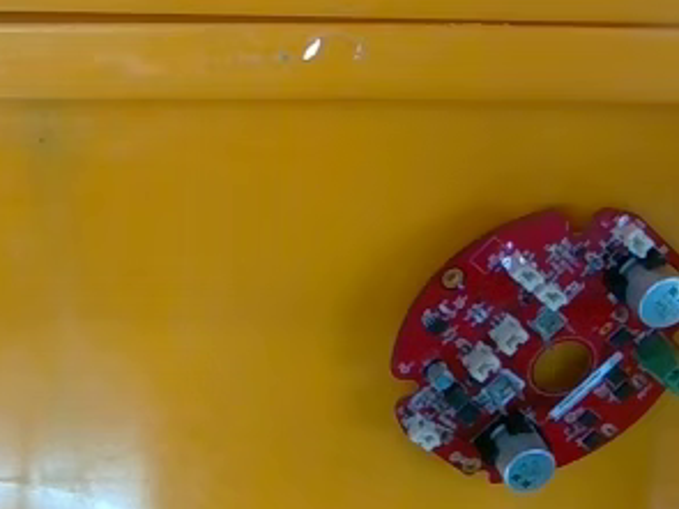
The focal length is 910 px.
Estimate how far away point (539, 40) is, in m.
0.177
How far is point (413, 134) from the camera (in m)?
0.248
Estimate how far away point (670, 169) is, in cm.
25.3
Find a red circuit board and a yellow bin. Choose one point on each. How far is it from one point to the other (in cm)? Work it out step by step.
Red circuit board: pixel (491, 316), depth ≈ 25.4 cm
Yellow bin: pixel (84, 190), depth ≈ 25.2 cm
Gap across the image ≈ 11.9 cm
Depth gap = 25.4 - 25.2 = 0.2 cm
Straight-line distance = sqrt(gap across the image^2 + depth gap^2) = sqrt(11.9^2 + 0.2^2) = 11.9 cm
